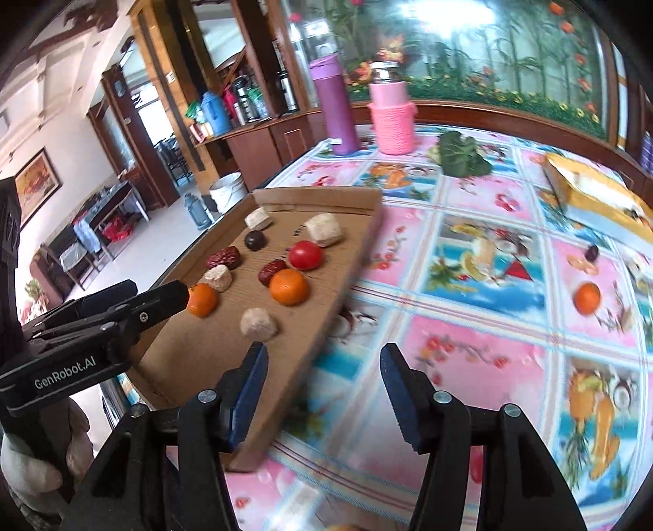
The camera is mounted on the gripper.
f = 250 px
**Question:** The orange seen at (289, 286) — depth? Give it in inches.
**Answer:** Roughly 8.4 inches from the viewpoint.

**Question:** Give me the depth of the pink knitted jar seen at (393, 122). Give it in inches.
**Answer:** Roughly 14.7 inches.

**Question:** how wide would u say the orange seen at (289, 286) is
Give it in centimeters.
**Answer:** The orange seen at (289, 286): about 3.4 centimeters.

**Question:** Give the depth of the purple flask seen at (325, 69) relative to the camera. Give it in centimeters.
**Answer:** Roughly 34.5 centimeters.

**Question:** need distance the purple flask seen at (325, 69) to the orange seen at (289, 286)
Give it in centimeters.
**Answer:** The distance is about 42.4 centimeters.

